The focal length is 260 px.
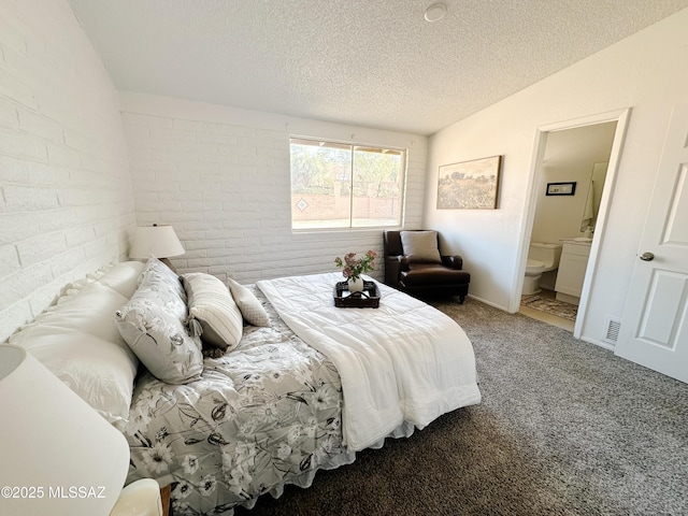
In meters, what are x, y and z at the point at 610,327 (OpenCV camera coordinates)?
(2.39, 0.62, 2.36)

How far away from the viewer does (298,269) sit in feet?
11.6

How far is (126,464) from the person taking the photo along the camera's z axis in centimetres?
52

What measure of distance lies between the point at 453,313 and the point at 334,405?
2343mm

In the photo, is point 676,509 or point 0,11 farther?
point 676,509

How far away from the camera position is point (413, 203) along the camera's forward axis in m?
4.19

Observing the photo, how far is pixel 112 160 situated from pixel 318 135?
214cm

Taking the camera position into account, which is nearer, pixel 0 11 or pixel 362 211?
pixel 0 11

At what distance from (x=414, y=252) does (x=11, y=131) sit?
355 centimetres

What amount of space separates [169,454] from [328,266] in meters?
2.89

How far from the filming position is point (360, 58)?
7.30ft

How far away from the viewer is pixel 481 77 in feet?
8.46

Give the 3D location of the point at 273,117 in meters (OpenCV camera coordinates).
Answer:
(-0.83, -1.65, 3.08)

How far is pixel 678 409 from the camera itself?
5.54 ft

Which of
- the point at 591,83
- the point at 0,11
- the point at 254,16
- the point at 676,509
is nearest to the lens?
the point at 0,11

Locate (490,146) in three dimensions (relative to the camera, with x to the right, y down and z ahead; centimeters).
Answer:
(178, -135, 319)

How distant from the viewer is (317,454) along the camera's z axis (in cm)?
118

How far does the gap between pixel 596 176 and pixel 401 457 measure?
176 inches

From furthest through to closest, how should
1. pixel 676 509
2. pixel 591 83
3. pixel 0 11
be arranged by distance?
pixel 591 83 → pixel 676 509 → pixel 0 11

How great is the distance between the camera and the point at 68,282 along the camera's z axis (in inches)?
46.6

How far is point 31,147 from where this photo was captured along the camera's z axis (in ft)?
3.33

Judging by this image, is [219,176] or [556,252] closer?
[219,176]

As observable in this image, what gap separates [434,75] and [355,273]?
6.87 feet
